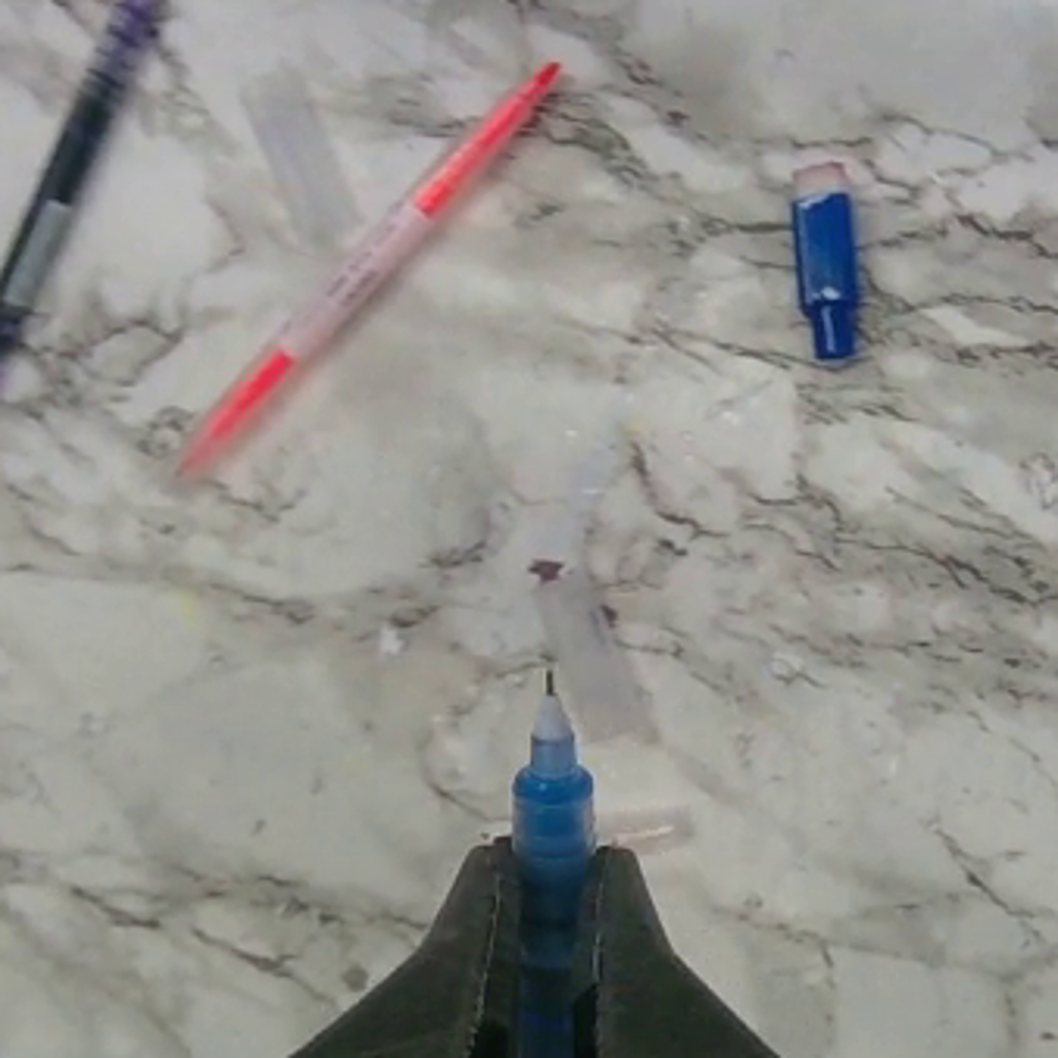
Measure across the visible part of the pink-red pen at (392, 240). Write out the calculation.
Actual size ~ 13.8 cm
Opposite edges: (179, 468), (556, 65)
Size in pixels = sqrt((556 - 179)**2 + (468 - 65)**2) = 552 px
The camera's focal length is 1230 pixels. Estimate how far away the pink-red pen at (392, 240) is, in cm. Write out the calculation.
Distance from the camera = focal length * actual size / size in pixels = 1230 * 13.8 / 552 = 30.8 cm
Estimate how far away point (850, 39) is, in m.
0.264
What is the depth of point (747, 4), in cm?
26.9
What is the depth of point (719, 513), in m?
0.283
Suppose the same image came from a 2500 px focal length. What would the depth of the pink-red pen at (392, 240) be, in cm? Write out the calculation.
Distance from the camera = focal length * actual size / size in pixels = 2500 * 13.8 / 552 = 62.5 cm
